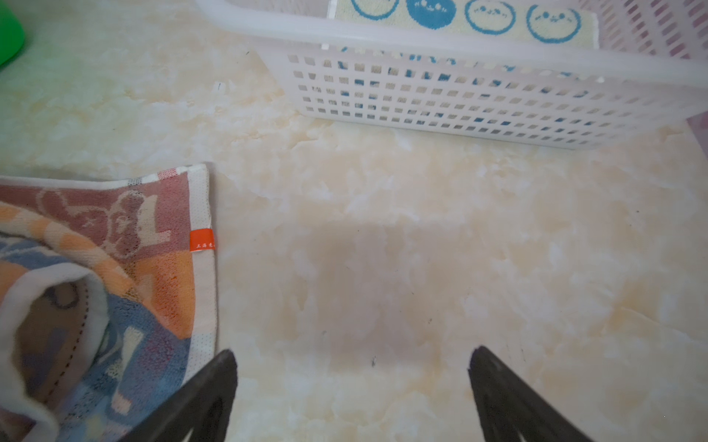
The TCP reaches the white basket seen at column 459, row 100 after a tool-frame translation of 7.7 cm to the right, 8.0 cm up and 12.6 cm forward.
